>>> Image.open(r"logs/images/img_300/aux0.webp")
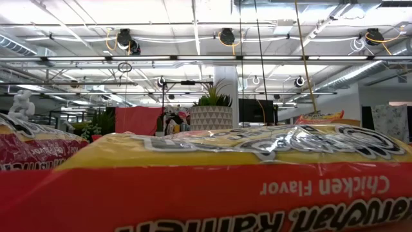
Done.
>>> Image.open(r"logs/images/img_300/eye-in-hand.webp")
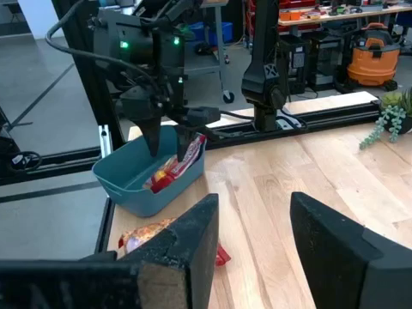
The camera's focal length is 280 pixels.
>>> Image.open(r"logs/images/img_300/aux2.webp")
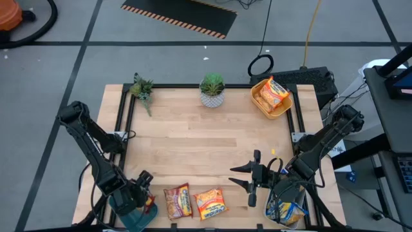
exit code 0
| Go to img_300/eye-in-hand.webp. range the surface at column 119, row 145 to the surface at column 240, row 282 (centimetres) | 39.3 |
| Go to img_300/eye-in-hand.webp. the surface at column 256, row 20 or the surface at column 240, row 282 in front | surface at column 240, row 282 |
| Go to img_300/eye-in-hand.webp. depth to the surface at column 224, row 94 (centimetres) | 293.4 |
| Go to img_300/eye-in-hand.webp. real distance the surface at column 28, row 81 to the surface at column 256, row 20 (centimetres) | 443.9 |
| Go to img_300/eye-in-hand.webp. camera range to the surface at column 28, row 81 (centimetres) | 408.7 |
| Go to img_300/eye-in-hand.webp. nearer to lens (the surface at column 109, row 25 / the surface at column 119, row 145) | surface at column 109, row 25 |
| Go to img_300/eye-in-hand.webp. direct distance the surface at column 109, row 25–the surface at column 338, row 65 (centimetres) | 312.2 |
